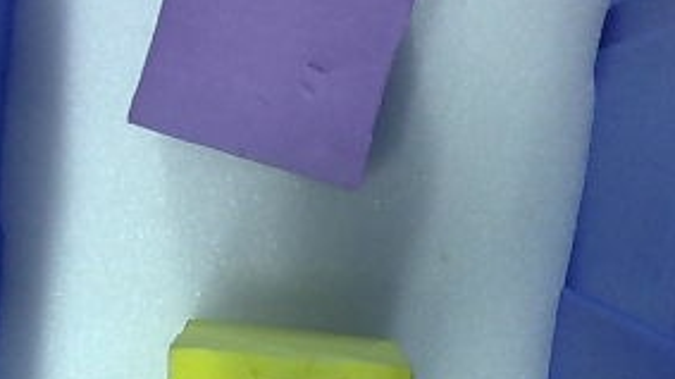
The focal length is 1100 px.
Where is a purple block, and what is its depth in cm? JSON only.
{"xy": [287, 8], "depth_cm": 26.2}
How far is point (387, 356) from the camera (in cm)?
29.3
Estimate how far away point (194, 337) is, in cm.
29.4
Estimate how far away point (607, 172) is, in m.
0.307
